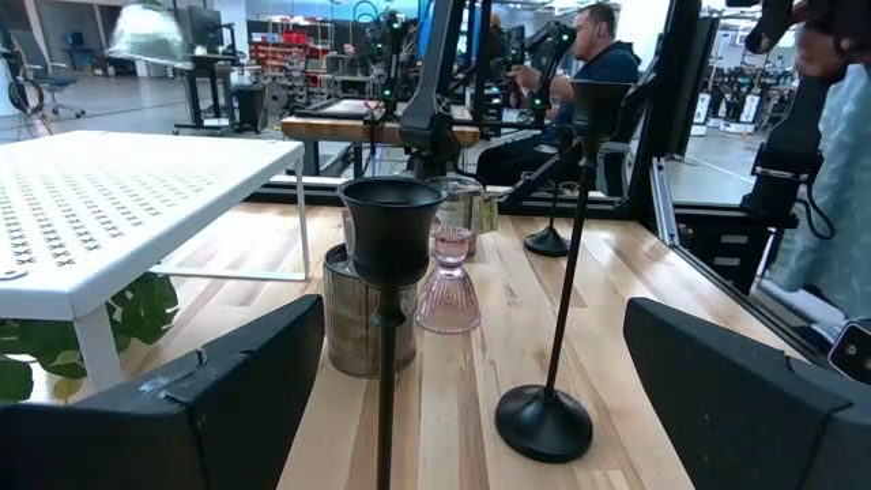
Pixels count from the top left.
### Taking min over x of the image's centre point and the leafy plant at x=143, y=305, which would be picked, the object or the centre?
The object

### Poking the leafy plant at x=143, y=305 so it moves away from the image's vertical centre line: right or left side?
Right

